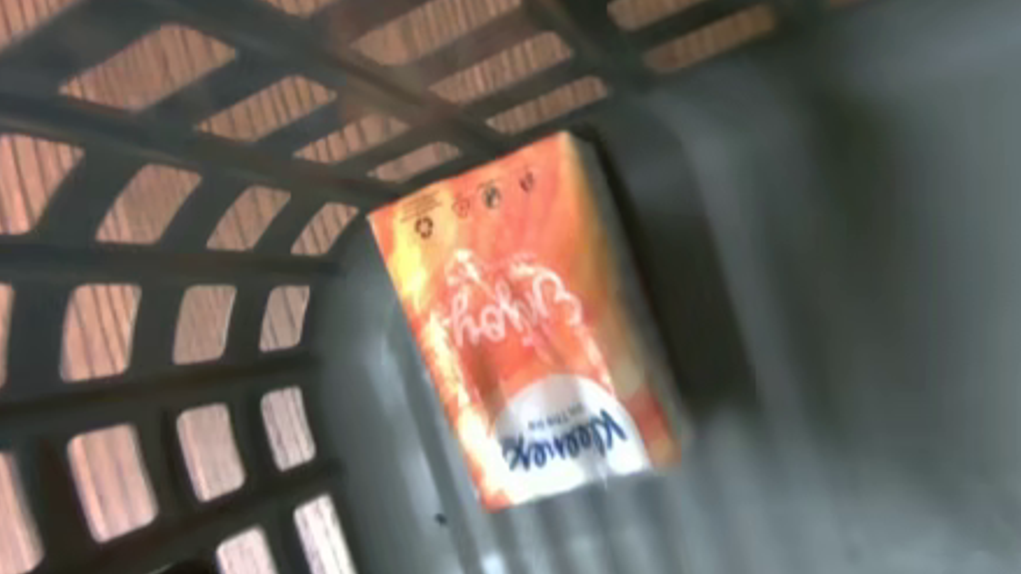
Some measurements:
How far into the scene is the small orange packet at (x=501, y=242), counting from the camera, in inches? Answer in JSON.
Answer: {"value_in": 6.4}
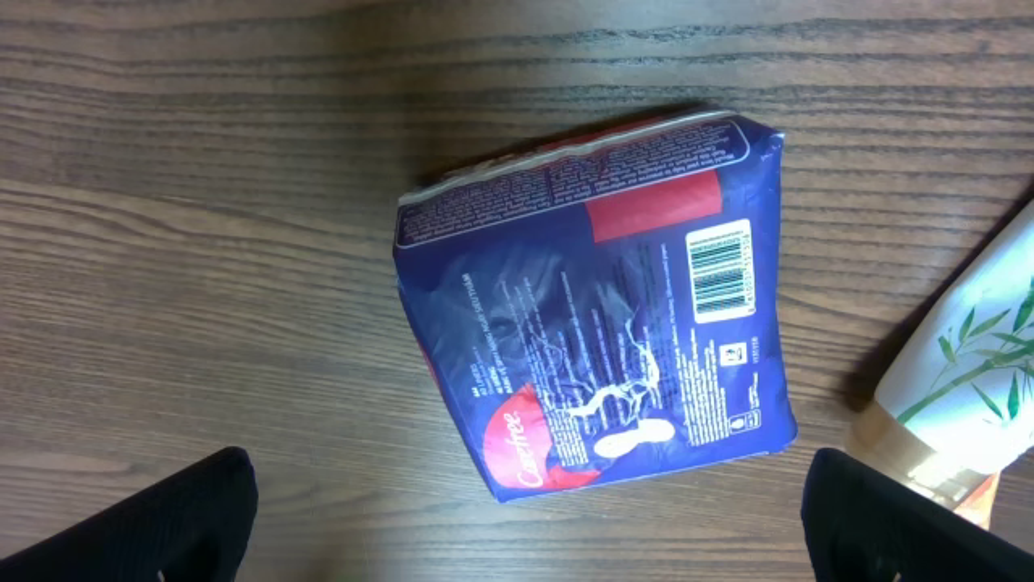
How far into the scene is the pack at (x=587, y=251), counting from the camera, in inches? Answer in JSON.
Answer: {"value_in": 6.0}
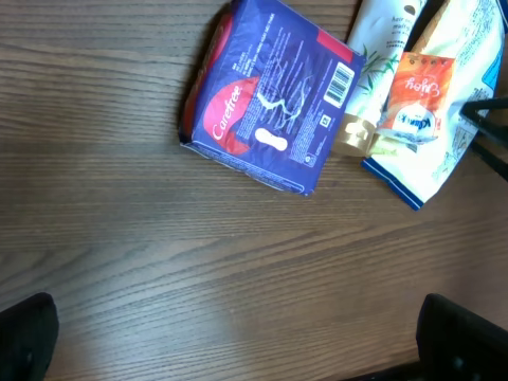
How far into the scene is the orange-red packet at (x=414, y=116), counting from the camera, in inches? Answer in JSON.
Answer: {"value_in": 11.6}
